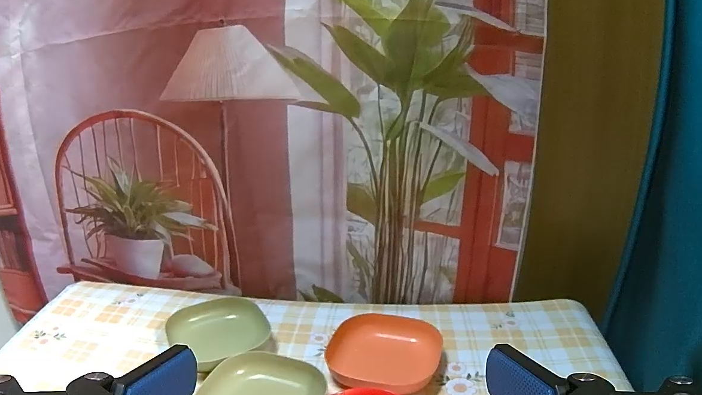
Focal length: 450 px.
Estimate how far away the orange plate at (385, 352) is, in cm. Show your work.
True size ≈ 14.9 cm
Edges: (327, 344), (440, 362)
Size in pixels = √((440 - 327)² + (362 - 344)²) = 114 px
Depth = focal length × true size / size in pixels = 450 × 14.9 / 114 = 58.8 cm
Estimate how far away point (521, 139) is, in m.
0.638
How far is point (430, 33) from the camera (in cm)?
59.2
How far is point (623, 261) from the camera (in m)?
0.711
